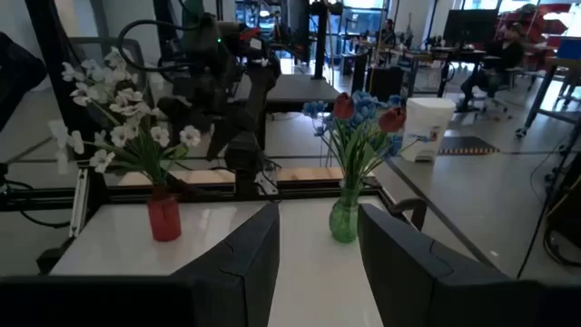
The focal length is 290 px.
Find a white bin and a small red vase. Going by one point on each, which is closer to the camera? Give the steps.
White bin: pixel (430, 110), depth ~ 287.9 cm
Small red vase: pixel (162, 208), depth ~ 57.2 cm
Compare the depths: 57.2 < 287.9
Closer: small red vase
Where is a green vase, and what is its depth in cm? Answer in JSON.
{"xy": [346, 207], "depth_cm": 62.3}
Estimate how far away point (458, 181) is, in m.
2.797
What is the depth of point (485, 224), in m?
2.194
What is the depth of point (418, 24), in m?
5.162
